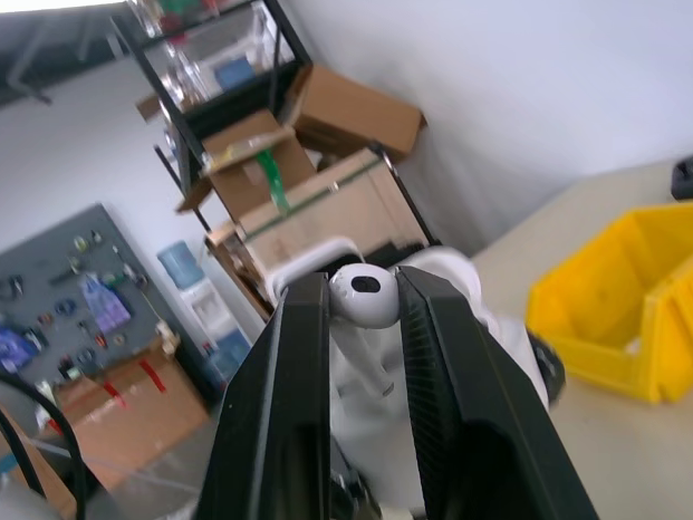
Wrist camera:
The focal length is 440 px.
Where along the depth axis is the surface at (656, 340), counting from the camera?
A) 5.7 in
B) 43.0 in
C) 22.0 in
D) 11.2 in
D) 11.2 in
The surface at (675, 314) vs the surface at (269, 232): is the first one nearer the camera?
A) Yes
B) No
A) Yes
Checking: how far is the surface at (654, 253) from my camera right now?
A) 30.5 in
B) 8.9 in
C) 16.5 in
C) 16.5 in
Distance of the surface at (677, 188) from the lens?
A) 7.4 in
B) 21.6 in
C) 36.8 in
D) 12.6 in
B) 21.6 in
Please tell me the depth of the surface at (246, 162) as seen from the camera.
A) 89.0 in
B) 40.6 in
B) 40.6 in
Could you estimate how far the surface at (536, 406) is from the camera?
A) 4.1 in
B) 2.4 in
B) 2.4 in
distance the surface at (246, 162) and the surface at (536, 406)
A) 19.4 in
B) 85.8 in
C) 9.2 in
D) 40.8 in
D) 40.8 in
